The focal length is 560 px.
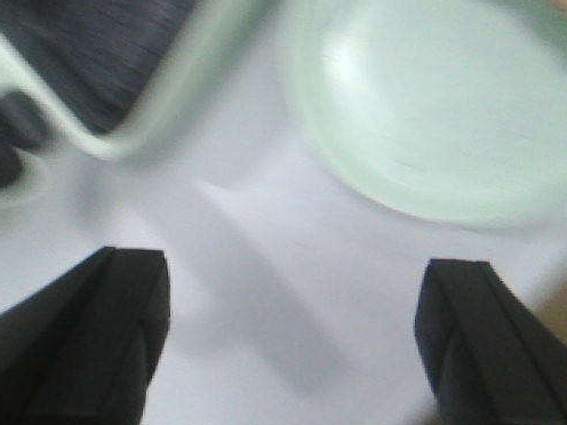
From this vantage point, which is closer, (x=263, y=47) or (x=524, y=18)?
(x=524, y=18)

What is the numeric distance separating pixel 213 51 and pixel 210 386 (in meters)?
0.187

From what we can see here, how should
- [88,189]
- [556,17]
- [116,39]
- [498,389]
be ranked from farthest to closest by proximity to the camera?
[88,189]
[116,39]
[556,17]
[498,389]

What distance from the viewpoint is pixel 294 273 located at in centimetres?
30.1

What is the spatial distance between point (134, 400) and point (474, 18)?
8.59 inches

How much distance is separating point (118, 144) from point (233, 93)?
71 mm

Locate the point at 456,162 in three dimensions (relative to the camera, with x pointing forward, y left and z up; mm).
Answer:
(250, -78, 22)

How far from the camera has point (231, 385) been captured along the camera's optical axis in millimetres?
324

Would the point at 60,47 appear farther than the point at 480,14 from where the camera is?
Yes

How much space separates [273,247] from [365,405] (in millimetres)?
91

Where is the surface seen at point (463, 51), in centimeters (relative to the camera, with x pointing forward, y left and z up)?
(24.6, -8.1, 7.2)

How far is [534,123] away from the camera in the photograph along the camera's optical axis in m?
0.233

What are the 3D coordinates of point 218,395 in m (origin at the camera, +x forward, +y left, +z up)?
(0.328, 0.036, -0.103)

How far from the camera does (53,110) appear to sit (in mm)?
305

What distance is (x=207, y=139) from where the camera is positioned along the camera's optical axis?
0.326 metres

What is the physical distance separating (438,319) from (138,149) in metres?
0.230

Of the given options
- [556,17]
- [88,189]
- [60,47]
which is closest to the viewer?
[556,17]

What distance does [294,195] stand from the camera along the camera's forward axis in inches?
11.74

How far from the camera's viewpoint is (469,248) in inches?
10.01

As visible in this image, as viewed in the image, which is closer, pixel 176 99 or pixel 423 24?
pixel 423 24

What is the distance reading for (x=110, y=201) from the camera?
14.42 inches

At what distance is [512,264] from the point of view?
0.809ft

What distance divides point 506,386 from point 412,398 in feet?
0.674
